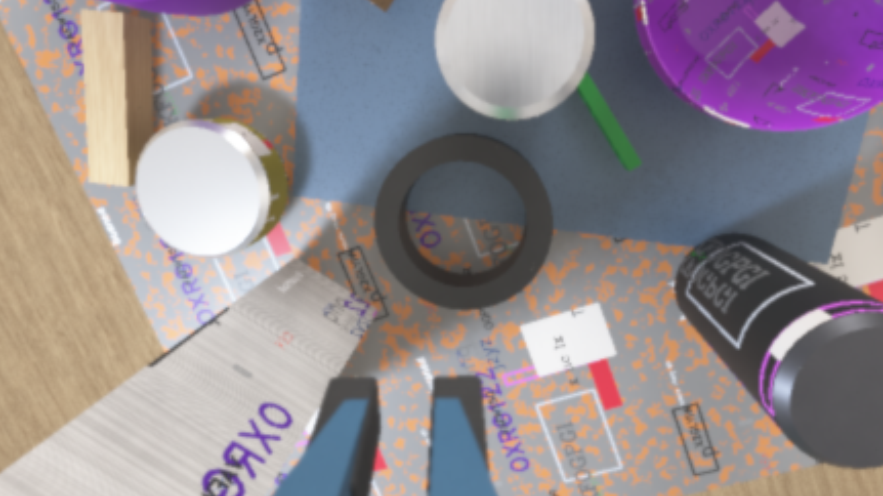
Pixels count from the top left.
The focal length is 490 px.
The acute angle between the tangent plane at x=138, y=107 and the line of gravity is 0 deg.
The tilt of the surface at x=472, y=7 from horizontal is 0 deg.
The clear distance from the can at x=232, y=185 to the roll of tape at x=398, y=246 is 63 millimeters.
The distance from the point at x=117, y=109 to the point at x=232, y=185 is 88 millimeters.
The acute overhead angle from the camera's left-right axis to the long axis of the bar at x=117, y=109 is 85 deg.
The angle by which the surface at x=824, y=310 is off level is 89 deg.
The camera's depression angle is 72 deg.
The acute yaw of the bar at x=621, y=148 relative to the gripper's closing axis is 58 deg.
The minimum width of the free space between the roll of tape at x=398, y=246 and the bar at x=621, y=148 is 45 millimeters.
